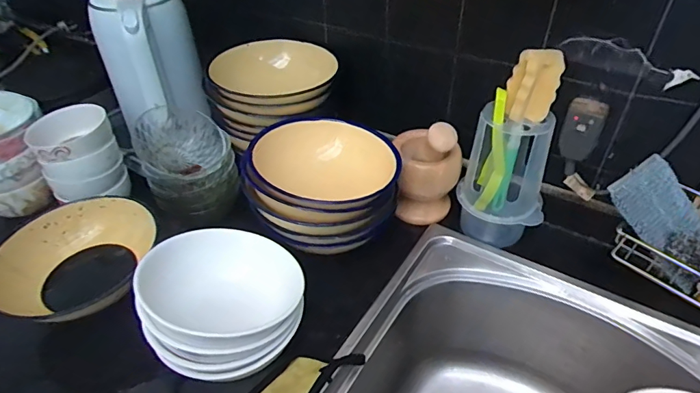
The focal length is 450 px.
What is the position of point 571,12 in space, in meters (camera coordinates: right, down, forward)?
(0.252, -0.209, 0.516)

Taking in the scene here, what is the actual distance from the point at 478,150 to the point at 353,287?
10.49 inches

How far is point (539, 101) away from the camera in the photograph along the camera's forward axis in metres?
0.535

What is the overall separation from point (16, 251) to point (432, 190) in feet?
1.739

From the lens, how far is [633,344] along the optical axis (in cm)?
60.4

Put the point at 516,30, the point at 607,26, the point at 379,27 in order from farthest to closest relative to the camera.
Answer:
the point at 379,27
the point at 516,30
the point at 607,26

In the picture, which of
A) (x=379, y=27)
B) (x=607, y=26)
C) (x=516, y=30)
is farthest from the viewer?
(x=379, y=27)

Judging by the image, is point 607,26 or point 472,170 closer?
point 607,26

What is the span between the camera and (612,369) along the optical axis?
61.9cm

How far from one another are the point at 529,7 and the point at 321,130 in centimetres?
29.7

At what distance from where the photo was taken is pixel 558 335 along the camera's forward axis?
2.094 feet

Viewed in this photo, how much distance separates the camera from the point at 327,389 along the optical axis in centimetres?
48.2

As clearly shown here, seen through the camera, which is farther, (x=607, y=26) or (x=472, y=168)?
(x=472, y=168)

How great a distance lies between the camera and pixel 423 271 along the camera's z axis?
614 mm

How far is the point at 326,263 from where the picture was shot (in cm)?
65.1

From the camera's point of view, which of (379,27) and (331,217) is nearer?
(331,217)

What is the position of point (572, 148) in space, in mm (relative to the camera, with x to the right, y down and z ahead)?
(276, -59, 564)

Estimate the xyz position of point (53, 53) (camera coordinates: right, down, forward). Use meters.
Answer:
(-0.721, -0.346, 1.104)

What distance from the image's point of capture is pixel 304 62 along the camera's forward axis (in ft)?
2.318

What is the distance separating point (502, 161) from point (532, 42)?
151 mm

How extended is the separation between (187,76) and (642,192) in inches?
27.09

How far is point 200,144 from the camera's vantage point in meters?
0.675

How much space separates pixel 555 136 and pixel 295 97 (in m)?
0.341
